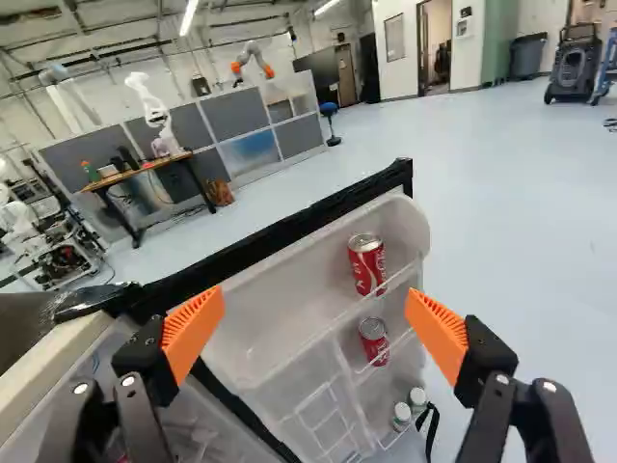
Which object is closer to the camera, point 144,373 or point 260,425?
point 144,373

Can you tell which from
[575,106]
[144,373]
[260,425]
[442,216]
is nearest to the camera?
[144,373]

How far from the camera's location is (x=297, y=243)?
328 mm

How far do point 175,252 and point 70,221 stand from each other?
41.53 inches

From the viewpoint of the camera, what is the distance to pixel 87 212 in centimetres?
251.5

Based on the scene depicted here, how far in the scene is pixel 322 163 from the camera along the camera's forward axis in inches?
141.95

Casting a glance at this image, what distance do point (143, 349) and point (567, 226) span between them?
6.312ft

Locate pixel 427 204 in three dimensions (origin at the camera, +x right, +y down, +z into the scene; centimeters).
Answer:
(89.5, -28.8, 187.6)

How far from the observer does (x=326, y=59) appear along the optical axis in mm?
7213

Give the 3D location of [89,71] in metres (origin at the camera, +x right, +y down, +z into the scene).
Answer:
(-5.604, -4.133, 5.412)

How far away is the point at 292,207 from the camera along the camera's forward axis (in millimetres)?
2486

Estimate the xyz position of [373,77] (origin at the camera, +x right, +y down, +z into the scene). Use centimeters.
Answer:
(179.9, -524.0, 737.7)

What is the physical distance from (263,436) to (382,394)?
0.286m

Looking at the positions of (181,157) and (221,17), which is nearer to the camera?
(181,157)

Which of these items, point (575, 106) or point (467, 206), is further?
point (575, 106)

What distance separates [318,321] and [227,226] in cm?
235.1

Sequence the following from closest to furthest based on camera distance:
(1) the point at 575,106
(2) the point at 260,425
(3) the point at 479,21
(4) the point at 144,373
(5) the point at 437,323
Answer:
(4) the point at 144,373 < (5) the point at 437,323 < (2) the point at 260,425 < (1) the point at 575,106 < (3) the point at 479,21

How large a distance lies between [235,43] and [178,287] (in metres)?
8.744

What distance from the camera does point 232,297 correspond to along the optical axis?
0.300m

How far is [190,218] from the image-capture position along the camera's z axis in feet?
9.689

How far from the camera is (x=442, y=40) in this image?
586.5 centimetres

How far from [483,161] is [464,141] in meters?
0.778

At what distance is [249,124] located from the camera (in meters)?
3.349
